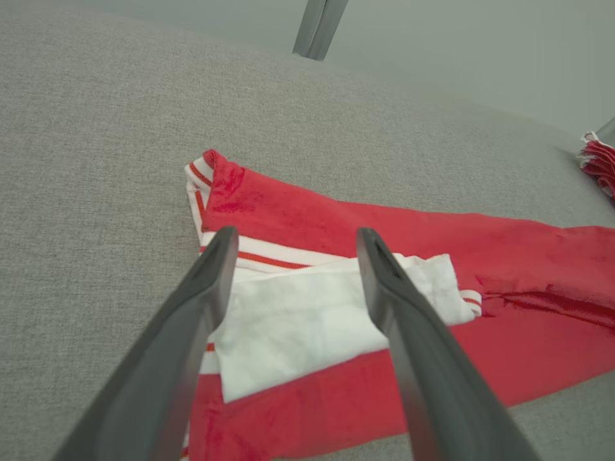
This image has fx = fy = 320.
The vector from the point at (366,121) to the white sleeve at (294,320) has a length of 236 millimeters.
The camera is separated from the white sleeve at (294,320) by 156 millimeters.
The camera sees the point at (41,133) at a depth of 185 millimeters.
In the comparison between the point at (508,360) and the point at (121,431), the closer to the camera is the point at (121,431).
The photo places the point at (28,20) at a depth of 249 millimeters.
